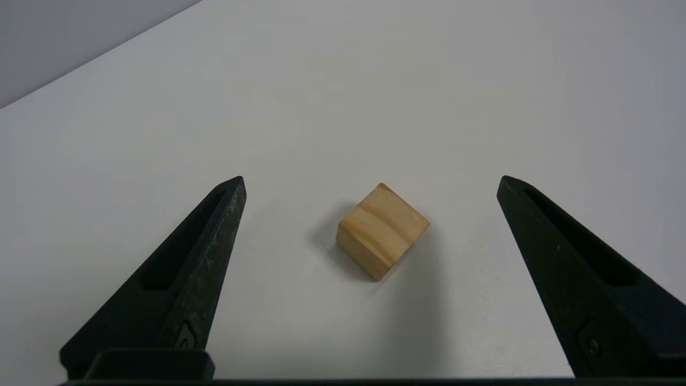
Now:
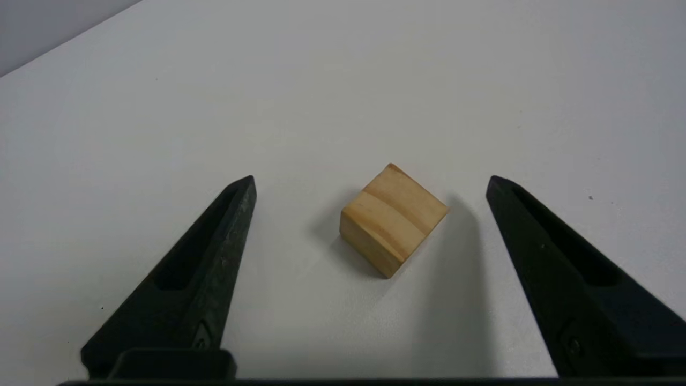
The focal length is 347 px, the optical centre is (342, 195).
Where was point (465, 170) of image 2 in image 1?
[445, 189]
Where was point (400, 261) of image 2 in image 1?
[387, 267]
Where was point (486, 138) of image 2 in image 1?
[464, 160]
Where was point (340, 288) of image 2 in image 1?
[335, 290]
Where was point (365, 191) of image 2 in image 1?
[360, 206]
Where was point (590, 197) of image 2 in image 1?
hidden
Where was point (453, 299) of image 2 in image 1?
[432, 301]
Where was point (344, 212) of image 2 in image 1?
[341, 224]
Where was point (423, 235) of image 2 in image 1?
[408, 245]
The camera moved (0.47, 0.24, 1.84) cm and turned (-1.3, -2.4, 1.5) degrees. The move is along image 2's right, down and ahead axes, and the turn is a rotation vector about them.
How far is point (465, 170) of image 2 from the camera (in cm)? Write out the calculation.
Match in image 1: (445, 189)
Lens distortion: small
Without the rotation = (445, 189) rotated by (1.3, 2.4, -1.5) degrees = (461, 178)
Disparity in y = 178 - 170 = 8 px, too small to triangulate
Estimated depth ~ 14.6 cm
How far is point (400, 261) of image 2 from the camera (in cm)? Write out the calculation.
Match in image 1: (387, 267)
Lens distortion: small
Without the rotation = (387, 267) rotated by (1.3, 2.4, -1.5) degrees = (403, 258)
Disparity in x = 403 - 400 = 3 px, too small to triangulate
Estimated depth ~ 10.5 cm
